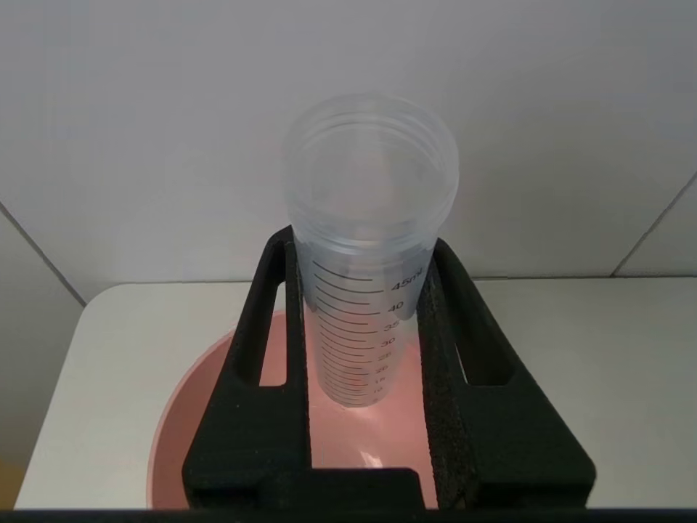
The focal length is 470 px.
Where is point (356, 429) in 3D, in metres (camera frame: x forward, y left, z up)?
(0.265, -0.004, -0.095)

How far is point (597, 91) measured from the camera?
0.734 ft

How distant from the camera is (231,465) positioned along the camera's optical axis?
6.6 centimetres

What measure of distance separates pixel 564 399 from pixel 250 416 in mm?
275

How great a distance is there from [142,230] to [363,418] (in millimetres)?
177

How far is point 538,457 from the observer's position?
0.068 metres

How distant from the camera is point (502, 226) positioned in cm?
30.3

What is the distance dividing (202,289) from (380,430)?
162 mm

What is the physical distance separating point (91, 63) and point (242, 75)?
65 mm

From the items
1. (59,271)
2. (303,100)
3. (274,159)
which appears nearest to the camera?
(303,100)

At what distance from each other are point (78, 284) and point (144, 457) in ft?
0.462

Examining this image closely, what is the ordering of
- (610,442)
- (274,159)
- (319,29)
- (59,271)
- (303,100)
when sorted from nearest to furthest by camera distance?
1. (319,29)
2. (303,100)
3. (274,159)
4. (610,442)
5. (59,271)

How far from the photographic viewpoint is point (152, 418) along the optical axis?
0.283 metres

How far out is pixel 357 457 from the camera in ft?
0.859

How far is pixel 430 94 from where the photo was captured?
0.219 m

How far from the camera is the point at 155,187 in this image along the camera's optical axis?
0.257 metres

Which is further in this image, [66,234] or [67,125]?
[66,234]

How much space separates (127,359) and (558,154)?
291 mm

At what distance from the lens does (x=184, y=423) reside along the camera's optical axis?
220 millimetres

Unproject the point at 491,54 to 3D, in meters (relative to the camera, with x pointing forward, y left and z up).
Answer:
(0.205, -0.062, 0.089)

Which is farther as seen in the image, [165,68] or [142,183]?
[142,183]

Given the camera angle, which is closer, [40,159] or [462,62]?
[462,62]

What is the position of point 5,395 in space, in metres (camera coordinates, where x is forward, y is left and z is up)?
(0.526, 0.407, -0.159)
